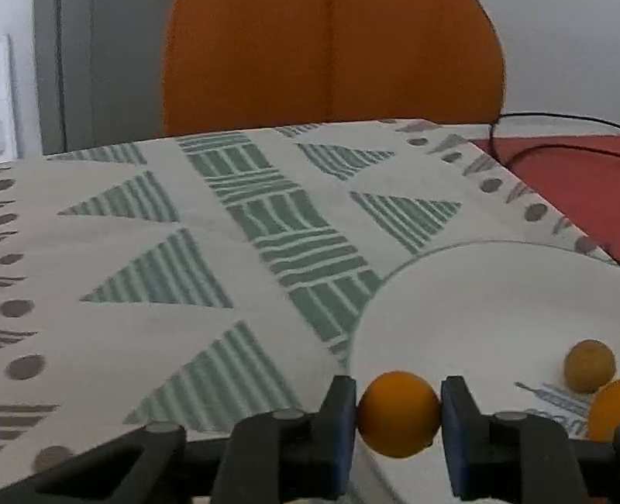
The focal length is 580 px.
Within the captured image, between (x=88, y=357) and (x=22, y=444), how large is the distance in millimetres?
55

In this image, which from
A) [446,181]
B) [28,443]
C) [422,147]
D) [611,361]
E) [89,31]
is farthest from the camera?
[89,31]

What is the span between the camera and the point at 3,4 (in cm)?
127.2

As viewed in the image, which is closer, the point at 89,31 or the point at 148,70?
the point at 89,31

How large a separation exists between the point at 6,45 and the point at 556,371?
1537 mm

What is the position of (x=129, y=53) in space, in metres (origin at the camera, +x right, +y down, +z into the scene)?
(-0.521, -0.545, 1.499)

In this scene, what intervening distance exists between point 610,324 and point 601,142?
0.368 m

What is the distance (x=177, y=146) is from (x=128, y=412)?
0.251 metres

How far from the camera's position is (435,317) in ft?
0.868

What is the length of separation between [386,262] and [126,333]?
15.4 centimetres

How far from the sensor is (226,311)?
11.33 inches

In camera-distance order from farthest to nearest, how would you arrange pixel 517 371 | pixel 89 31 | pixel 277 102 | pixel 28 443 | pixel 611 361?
pixel 89 31 > pixel 277 102 > pixel 517 371 > pixel 611 361 > pixel 28 443

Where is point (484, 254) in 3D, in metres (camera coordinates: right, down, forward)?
(0.090, 0.001, 0.290)

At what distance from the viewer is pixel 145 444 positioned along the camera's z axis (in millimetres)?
92

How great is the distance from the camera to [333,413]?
11.6 cm

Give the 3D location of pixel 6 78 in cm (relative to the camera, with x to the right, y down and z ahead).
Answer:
(-83.9, -45.7, 136.1)

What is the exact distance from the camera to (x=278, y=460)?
0.289 ft

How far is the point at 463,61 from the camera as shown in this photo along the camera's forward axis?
2.435 ft

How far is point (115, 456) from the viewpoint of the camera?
0.089 metres

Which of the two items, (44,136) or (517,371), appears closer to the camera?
(517,371)

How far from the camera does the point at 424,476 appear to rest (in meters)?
0.189

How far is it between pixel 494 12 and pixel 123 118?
1.061 meters

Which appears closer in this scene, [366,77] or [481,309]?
[481,309]
